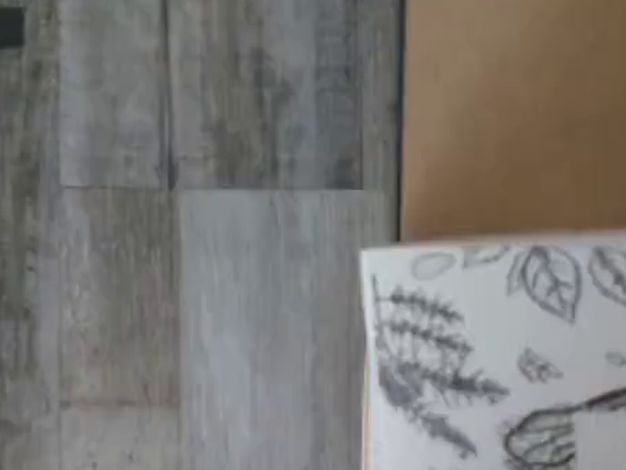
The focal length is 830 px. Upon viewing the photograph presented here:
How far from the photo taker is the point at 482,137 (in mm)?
291

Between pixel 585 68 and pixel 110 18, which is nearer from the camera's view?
pixel 585 68

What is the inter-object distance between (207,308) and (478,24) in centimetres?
17.1

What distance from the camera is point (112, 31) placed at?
378 millimetres

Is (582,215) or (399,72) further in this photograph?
(399,72)

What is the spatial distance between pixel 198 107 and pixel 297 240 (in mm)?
73

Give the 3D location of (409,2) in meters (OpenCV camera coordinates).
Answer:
(0.034, -0.082, 0.294)

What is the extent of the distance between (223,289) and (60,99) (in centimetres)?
11.1

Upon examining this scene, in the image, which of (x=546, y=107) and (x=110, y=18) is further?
(x=110, y=18)

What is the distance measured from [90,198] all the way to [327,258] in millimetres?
109

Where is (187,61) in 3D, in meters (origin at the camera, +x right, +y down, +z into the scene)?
(-0.055, -0.077, 0.375)

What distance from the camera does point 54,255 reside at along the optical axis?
1.245ft

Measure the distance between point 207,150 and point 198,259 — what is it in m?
0.049

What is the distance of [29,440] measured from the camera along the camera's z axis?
1.248 ft

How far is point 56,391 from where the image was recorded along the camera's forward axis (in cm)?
37.9

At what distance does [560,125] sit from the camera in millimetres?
288

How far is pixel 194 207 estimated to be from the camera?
0.374 m

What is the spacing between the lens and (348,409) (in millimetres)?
369

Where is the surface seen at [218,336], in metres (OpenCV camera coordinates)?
(-0.042, 0.045, 0.374)

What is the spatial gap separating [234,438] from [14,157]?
0.521 feet

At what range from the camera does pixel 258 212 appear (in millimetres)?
372
